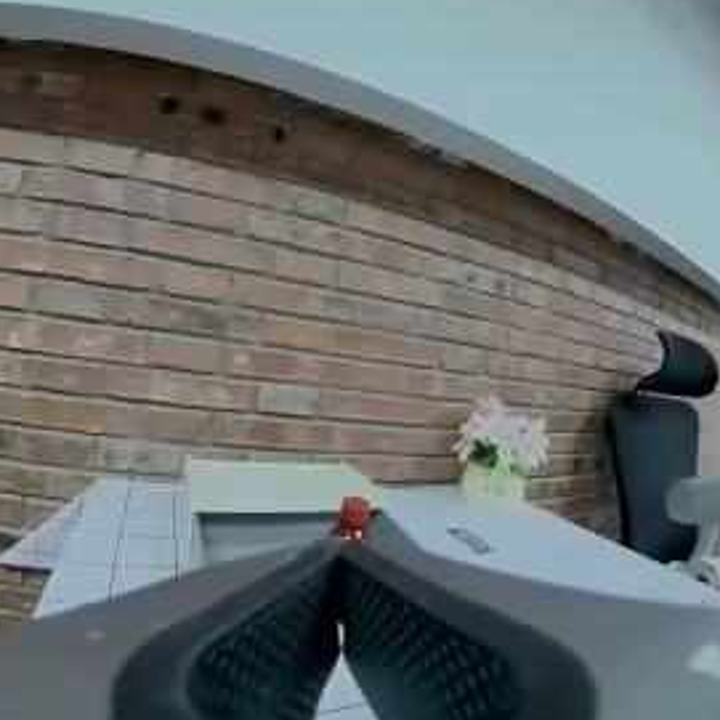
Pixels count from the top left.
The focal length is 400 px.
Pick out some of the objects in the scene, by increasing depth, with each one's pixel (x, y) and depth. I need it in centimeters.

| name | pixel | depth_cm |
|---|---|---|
| plastic bottle | [354, 514] | 38.0 |
| red bottle cap | [354, 511] | 38.0 |
| black office chair | [652, 431] | 92.6 |

